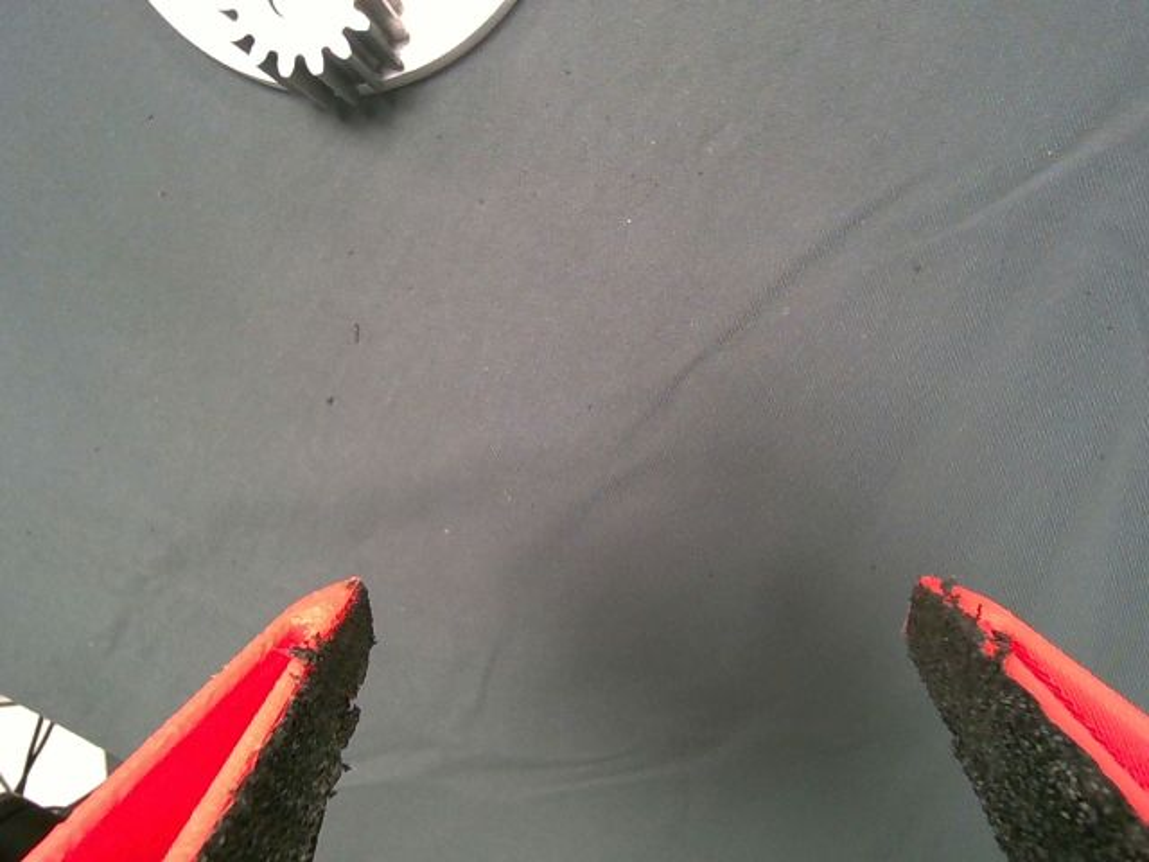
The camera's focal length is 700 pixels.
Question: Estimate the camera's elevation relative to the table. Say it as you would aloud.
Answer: Twenty-one centimetres

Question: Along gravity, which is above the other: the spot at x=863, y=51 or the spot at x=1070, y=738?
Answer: The spot at x=1070, y=738

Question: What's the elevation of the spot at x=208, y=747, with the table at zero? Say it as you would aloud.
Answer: Fifteen centimetres

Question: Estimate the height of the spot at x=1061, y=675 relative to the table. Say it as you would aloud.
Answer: Fourteen centimetres

